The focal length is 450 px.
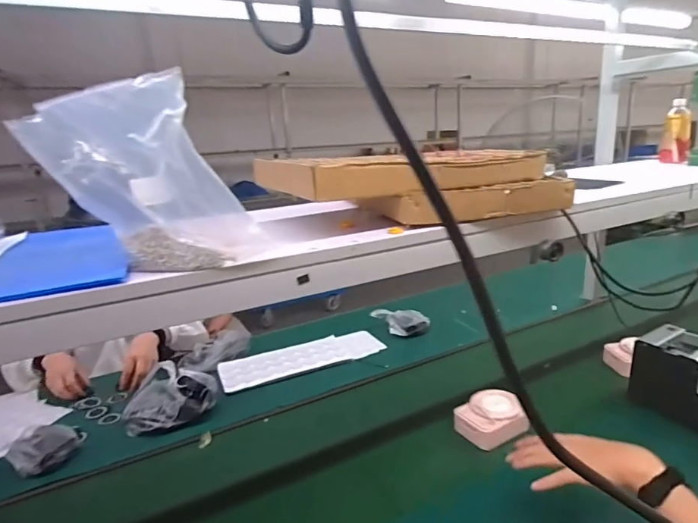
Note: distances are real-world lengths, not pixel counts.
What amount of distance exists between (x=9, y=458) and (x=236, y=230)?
2.396ft

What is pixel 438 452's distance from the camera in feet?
2.829

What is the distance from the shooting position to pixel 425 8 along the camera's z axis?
123.1cm

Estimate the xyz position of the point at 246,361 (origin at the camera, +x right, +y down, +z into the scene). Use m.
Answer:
(-0.267, 0.266, 1.215)

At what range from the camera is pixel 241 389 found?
1114 mm

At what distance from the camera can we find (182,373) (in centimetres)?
106.1

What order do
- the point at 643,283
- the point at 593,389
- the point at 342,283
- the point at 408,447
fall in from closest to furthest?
the point at 342,283 < the point at 408,447 < the point at 593,389 < the point at 643,283

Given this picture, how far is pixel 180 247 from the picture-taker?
1.695ft

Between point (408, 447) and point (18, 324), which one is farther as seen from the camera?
point (408, 447)

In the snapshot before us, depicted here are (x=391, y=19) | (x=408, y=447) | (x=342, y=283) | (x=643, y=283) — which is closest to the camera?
(x=342, y=283)

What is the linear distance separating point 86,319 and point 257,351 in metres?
0.848

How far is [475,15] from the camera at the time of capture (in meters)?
1.293

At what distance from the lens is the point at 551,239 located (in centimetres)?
72.4

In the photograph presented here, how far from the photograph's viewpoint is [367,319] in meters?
1.382

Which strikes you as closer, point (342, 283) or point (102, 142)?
point (102, 142)

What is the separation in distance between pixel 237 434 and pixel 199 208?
0.655 meters

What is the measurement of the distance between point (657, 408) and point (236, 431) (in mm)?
863

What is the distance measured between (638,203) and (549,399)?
509mm

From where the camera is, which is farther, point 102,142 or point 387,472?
point 387,472

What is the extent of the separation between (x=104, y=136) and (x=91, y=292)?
0.156 m

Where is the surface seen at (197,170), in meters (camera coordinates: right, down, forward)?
(-0.149, -0.090, 0.460)

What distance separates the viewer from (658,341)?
2.963 ft

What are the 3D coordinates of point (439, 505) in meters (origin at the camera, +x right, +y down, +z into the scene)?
(0.154, 0.411, 0.753)
